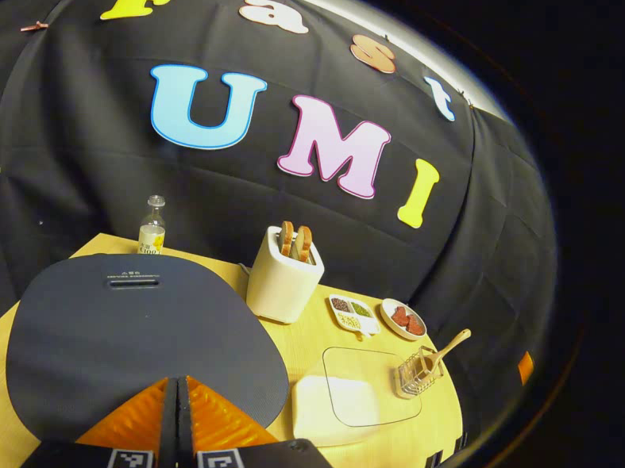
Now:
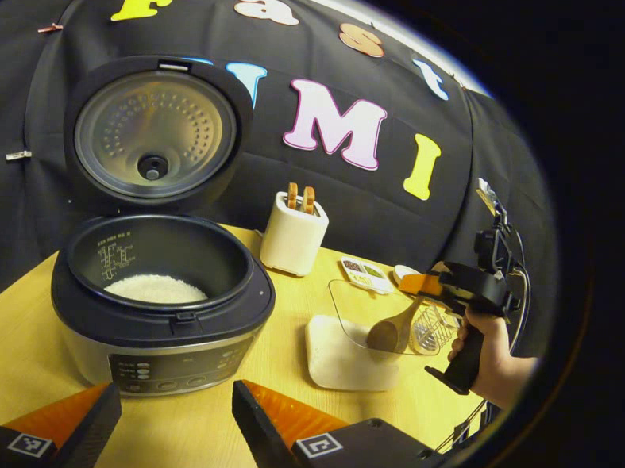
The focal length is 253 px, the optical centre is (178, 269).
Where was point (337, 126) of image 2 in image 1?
[337, 150]
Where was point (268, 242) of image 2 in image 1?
[257, 286]
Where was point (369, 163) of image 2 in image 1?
[366, 192]
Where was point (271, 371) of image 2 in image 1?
hidden
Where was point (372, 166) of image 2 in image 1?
[369, 194]
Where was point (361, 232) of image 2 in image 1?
[349, 263]
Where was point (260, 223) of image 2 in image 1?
[245, 255]
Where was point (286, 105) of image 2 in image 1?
[284, 125]
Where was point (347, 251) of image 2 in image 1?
[334, 284]
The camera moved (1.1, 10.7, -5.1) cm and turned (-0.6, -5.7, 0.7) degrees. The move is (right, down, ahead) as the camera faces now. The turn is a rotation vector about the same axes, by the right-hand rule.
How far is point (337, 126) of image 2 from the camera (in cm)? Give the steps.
In image 1: (337, 150)
Lens distortion: too large to triangulate
Estimated depth: about 55.4 cm
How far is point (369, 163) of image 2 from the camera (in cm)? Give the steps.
In image 1: (366, 192)
Lens distortion: too large to triangulate
Estimated depth: about 58.2 cm
